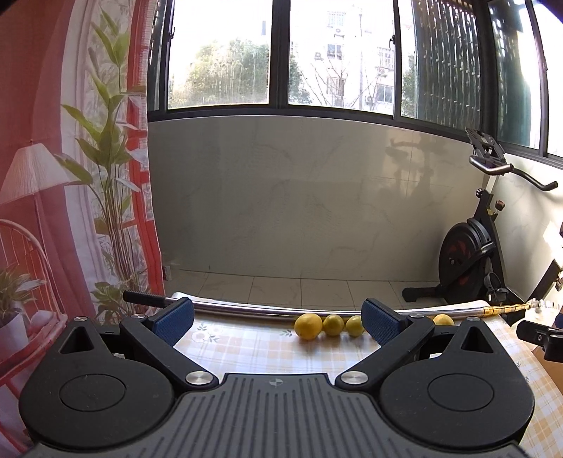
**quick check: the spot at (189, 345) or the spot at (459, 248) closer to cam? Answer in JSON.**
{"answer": "spot at (189, 345)"}

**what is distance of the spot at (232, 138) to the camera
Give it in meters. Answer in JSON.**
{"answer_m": 1.38}

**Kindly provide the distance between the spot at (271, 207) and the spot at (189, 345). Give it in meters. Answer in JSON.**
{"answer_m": 1.11}

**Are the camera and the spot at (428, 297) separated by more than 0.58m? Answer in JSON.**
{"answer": true}

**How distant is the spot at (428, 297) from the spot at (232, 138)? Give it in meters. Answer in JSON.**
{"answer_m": 1.51}

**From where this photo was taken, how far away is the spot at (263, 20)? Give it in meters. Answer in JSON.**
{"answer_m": 1.21}

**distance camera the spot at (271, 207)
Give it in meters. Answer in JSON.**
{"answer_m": 1.51}

